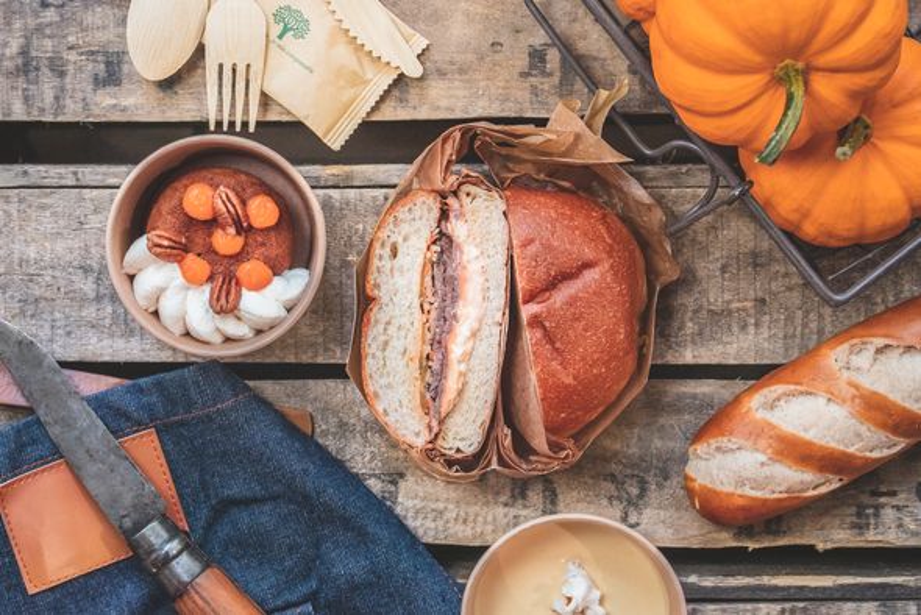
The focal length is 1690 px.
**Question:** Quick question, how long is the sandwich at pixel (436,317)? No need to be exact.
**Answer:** 5 inches or so.

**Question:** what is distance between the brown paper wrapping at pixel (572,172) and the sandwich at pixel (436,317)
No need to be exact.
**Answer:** Estimated: 4 inches.

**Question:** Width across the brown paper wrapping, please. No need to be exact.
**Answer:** About 6 inches, judging by the image.

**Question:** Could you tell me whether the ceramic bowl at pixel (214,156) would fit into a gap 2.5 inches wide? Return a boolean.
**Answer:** False

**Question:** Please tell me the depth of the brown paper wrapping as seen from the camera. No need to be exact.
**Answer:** 34 inches or so.

